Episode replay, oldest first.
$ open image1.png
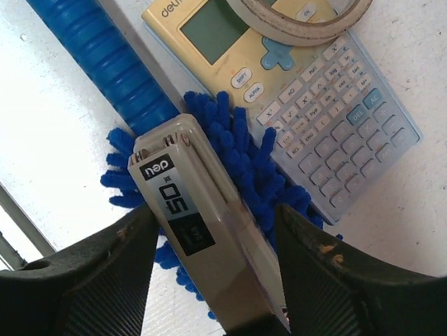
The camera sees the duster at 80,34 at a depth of 14 cm.
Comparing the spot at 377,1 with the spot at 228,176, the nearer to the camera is the spot at 228,176.
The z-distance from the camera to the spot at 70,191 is 18 cm.
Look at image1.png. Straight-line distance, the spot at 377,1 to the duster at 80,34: 16 cm.
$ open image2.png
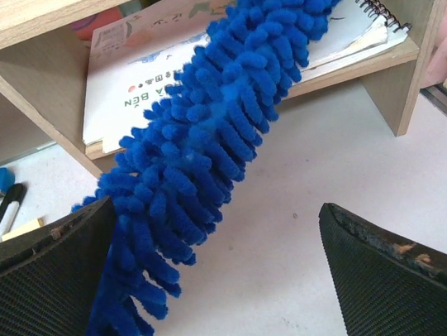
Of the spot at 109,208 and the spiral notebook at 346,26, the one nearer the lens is the spot at 109,208.
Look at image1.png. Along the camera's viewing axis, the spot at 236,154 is 16 cm out.
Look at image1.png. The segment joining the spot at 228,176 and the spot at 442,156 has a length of 17 cm.
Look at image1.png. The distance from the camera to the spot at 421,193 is 23 cm.
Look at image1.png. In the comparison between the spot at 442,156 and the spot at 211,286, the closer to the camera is the spot at 211,286.
